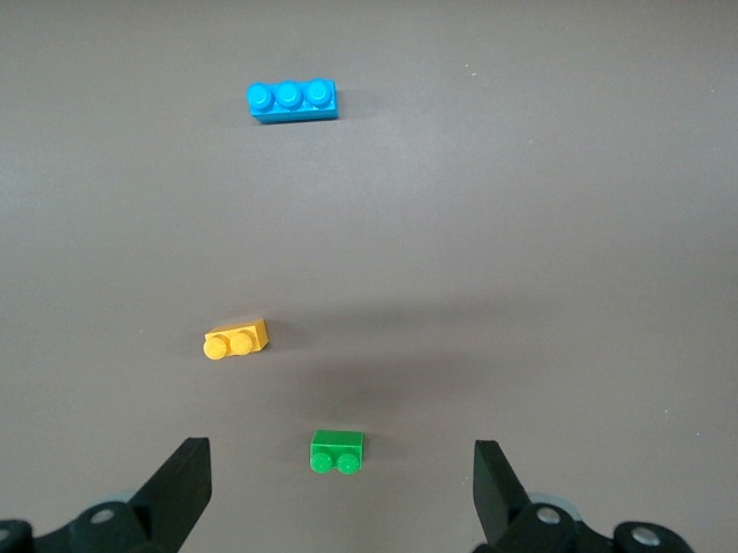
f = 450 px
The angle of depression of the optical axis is 82 deg.
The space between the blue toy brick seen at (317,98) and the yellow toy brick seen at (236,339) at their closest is 23 centimetres.
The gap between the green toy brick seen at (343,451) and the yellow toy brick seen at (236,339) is 13 centimetres.
